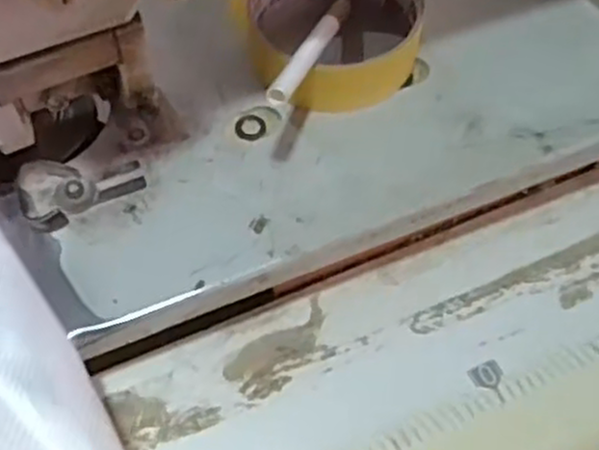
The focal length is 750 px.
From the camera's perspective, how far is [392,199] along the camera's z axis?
325 mm

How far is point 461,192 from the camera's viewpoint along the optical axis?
1.078 feet

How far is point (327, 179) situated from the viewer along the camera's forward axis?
1.078 feet

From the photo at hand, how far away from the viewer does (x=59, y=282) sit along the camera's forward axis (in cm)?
30.1

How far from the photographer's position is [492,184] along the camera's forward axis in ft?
1.09

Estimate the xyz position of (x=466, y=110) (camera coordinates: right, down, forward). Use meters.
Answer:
(0.075, -0.052, 0.346)

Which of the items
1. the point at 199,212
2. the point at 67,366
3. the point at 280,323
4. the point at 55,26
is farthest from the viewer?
the point at 280,323

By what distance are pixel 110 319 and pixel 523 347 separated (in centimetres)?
18.2

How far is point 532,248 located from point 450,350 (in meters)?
0.07

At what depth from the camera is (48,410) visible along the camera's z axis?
10.88 inches

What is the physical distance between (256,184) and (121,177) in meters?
0.06

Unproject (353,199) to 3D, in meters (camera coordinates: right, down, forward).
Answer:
(0.023, -0.011, 0.324)

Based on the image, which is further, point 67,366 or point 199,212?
point 199,212

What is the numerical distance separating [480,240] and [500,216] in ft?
0.06

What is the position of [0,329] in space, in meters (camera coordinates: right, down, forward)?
(-0.117, 0.041, 0.289)

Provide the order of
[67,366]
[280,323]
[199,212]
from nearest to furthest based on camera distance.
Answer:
[67,366]
[199,212]
[280,323]

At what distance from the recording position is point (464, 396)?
33.9 centimetres

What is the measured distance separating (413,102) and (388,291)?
3.48 inches

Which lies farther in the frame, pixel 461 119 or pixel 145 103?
pixel 461 119

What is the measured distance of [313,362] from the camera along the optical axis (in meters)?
0.34

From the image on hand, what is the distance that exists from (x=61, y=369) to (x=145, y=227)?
67 mm

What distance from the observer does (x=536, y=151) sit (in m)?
0.34
